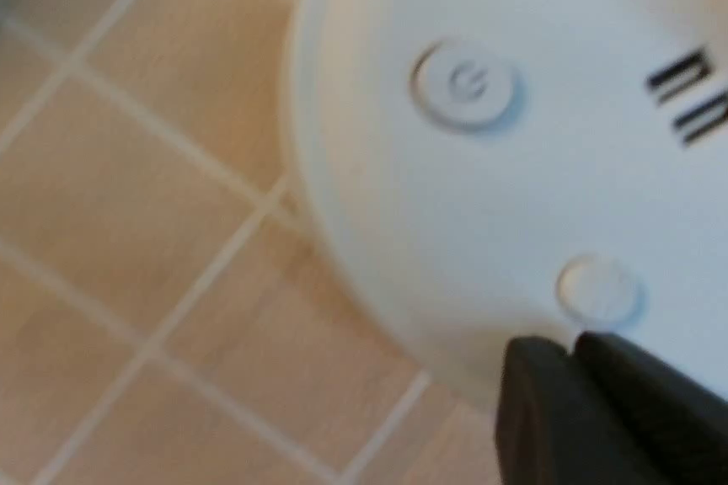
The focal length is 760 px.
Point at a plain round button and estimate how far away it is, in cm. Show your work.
Location: (596, 290)
Endpoints: (564, 267), (630, 319)
Size in the image = √((630 − 564)² + (319 − 267)²) = 84 px
True size ≈ 1.4 cm
Distance = focal length × true size ÷ size in the image = 760 × 1.4 ÷ 84 = 12.7 cm
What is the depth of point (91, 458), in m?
0.153
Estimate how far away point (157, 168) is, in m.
0.152
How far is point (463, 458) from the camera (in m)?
0.159
